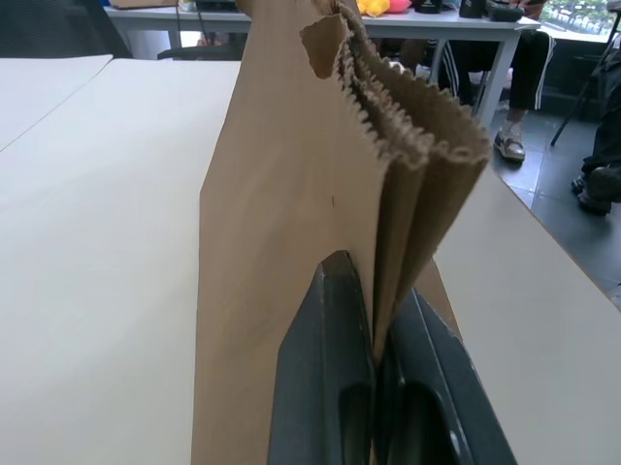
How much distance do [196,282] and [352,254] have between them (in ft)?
0.554

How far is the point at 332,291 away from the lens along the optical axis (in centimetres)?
7.1

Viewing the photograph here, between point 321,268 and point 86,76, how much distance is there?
2.003ft

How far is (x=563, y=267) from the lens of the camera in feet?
0.840

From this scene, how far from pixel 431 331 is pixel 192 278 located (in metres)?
0.186

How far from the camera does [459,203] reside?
2.41 inches

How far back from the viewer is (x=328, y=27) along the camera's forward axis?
91 millimetres

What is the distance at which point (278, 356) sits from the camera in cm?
6.5

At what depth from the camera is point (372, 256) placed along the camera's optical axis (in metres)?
0.063

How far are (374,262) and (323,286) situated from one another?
14mm

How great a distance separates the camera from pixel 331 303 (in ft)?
0.225

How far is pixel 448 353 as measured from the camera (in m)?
0.065

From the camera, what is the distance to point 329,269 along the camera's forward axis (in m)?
0.077

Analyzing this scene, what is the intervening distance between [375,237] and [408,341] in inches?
0.74

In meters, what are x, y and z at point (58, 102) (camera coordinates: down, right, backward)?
(-0.163, -0.310, -0.460)

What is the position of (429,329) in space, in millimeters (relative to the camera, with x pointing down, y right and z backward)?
(17, 21, -67)

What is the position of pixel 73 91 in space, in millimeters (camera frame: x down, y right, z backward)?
(-188, -312, -492)

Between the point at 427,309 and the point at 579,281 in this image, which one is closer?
the point at 427,309

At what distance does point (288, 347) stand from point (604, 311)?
0.245 metres

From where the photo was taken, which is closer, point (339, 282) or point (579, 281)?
point (339, 282)
